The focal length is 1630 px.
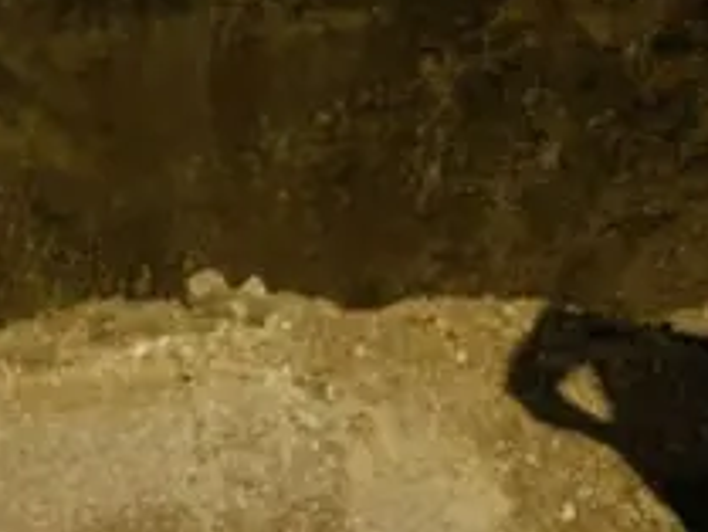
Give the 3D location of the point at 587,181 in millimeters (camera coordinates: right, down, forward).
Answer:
(1282, -466, 8952)

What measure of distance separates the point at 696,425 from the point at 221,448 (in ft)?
4.05

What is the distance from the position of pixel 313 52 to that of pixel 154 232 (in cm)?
171

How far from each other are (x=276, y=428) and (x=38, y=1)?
252 inches

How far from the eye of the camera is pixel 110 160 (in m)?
8.90

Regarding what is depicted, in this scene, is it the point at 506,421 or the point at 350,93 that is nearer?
the point at 506,421

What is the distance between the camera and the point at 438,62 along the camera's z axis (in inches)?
381

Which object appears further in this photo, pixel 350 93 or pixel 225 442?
pixel 350 93

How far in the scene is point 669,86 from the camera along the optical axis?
9653 mm

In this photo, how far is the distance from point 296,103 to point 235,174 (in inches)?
28.8

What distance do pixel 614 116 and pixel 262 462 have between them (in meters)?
5.95

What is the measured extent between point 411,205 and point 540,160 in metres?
0.81

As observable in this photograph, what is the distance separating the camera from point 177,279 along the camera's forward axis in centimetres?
834

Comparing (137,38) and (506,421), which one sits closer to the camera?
(506,421)

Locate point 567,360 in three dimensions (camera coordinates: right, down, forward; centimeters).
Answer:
(57, 25, 438)

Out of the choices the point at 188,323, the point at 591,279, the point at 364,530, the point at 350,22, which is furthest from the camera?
the point at 350,22

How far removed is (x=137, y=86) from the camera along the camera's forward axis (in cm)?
942

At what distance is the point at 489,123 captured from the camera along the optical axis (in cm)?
926

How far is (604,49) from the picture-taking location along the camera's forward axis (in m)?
9.96

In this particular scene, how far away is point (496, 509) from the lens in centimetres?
384

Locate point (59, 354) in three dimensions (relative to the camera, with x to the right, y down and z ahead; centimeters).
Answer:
(-78, 23, 432)

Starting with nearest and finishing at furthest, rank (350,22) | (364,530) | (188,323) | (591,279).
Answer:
(364,530), (188,323), (591,279), (350,22)

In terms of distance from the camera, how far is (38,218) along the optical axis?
8.52 meters
